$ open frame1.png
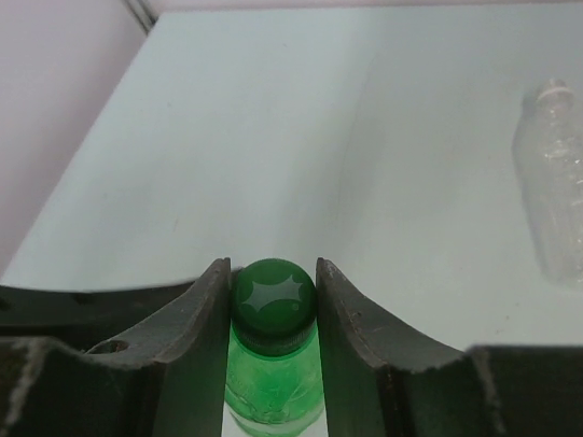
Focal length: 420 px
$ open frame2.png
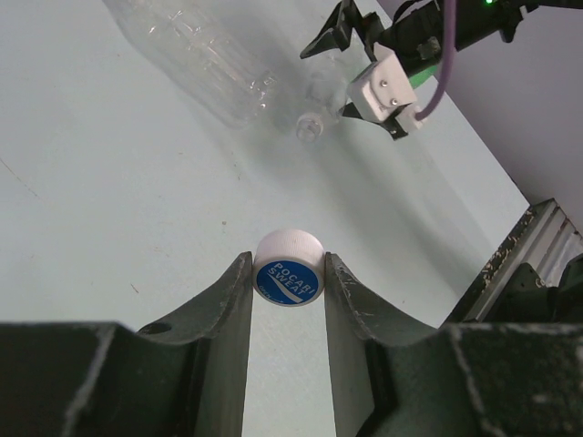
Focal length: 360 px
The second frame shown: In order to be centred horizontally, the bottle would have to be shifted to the right.
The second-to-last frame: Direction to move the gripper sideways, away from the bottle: left.
